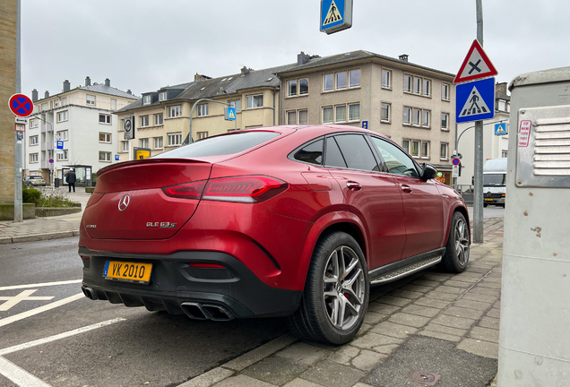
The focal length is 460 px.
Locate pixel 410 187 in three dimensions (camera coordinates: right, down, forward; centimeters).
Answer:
(124, -6, 451)

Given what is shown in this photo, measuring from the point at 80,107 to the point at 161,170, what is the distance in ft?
242

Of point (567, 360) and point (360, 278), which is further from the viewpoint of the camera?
point (360, 278)

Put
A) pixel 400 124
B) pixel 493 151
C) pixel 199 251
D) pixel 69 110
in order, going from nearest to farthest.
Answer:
pixel 199 251 → pixel 400 124 → pixel 493 151 → pixel 69 110

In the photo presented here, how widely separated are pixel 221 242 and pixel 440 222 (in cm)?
324

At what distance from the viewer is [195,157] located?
3191 millimetres

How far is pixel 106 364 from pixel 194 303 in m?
0.83

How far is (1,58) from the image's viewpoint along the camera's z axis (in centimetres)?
1334

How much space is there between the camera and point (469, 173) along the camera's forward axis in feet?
160

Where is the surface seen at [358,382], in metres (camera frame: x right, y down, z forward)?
(0.41, 1.07, 2.60)

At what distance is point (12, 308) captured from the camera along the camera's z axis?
169 inches

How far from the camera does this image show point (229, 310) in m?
2.61

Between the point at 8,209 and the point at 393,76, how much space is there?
32.3m

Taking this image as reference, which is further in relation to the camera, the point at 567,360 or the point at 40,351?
the point at 40,351

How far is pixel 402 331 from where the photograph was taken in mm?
3445

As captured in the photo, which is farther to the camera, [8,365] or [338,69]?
[338,69]

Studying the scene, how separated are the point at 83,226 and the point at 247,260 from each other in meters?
1.47

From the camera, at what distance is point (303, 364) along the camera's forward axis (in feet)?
9.39

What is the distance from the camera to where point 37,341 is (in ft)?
11.0

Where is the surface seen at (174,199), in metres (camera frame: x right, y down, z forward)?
(-0.67, 0.04, 2.78)

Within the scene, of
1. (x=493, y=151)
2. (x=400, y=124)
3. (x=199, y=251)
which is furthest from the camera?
(x=493, y=151)

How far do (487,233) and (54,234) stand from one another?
384 inches

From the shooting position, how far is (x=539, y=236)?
187cm
